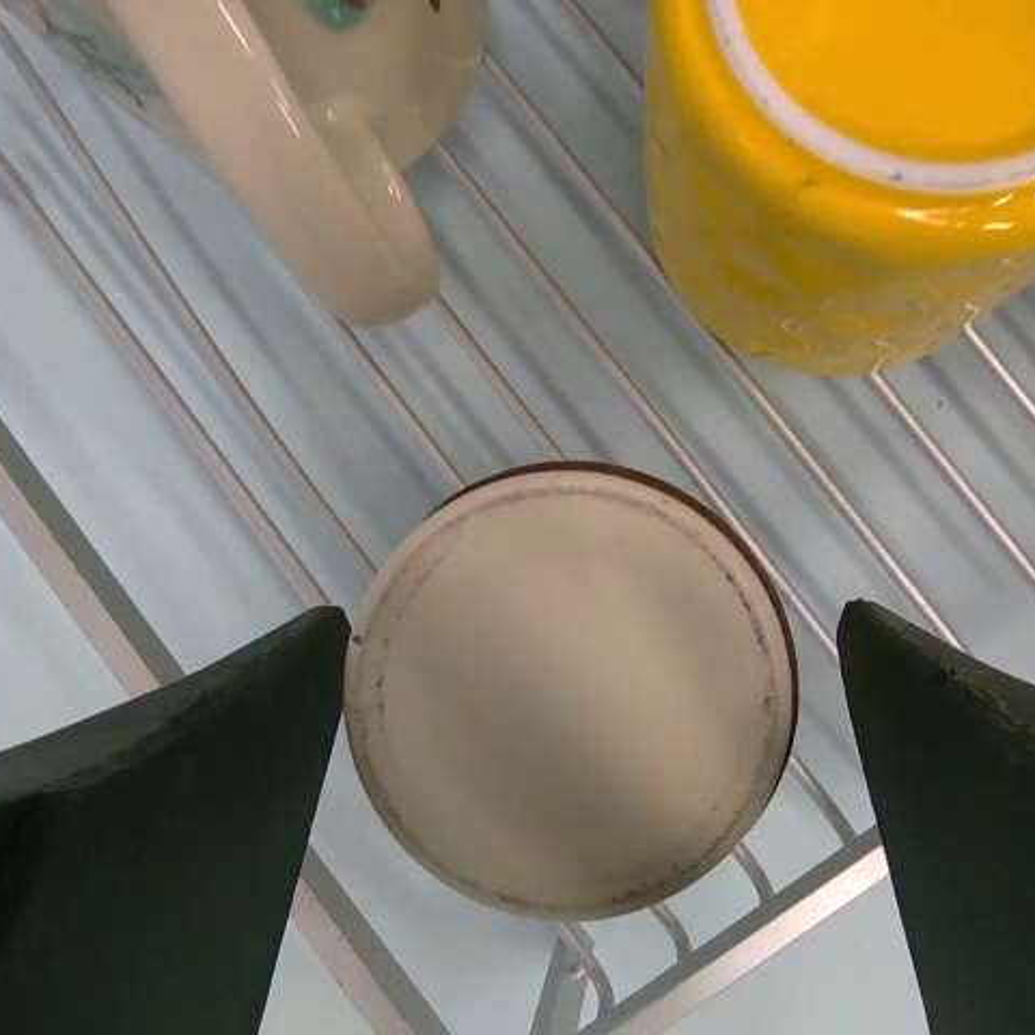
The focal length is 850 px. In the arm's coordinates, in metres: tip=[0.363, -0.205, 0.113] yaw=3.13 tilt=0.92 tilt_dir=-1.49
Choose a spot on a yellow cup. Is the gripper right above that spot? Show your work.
Yellow cup: at (870, 171)
Spot straight below the gripper: (592, 624)
Offset right in the image ~ 0.044 m
Offset up in the image ~ 0.065 m
Image right, in the arm's axes = (cos(yaw), sin(yaw)) = (cos(3.13), sin(3.13)) = (-1.000, 0.012)
Image up, in the arm's axes = (-sin(yaw), cos(yaw)) = (-0.012, -1.000)
Move = offset right * image right + offset up * image up = 0.044 * (-1.000, 0.012) + 0.065 * (-0.012, -1.000) = (-0.045, -0.064) m
New position = tip + move = (0.363, -0.205) + (-0.045, -0.064) = (0.318, -0.269) m
Distance to move = sqrt((-0.045)**2 + (-0.064)**2) = 0.078 m
Lined up (within 0.02 m)? 0.078 >= 0.02, so no
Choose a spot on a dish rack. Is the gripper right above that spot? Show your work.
Dish rack: at (210, 464)
Spot straight below the gripper: (592, 624)
Offset right in the image ~ -0.131 m
Offset up in the image ~ 0.040 m
Image right, in the arm's axes = (cos(yaw), sin(yaw)) = (cos(3.13), sin(3.13)) = (-1.000, 0.012)
Image up, in the arm's axes = (-sin(yaw), cos(yaw)) = (-0.012, -1.000)
Move = offset right * image right + offset up * image up = -0.131 * (-1.000, 0.012) + 0.040 * (-0.012, -1.000) = (0.131, -0.042) m
New position = tip + move = (0.363, -0.205) + (0.131, -0.042) = (0.494, -0.247) m
Distance to move = sqrt(0.131**2 + (-0.042)**2) = 0.138 m
Lined up (within 0.02 m)? 0.138 >= 0.02, so no
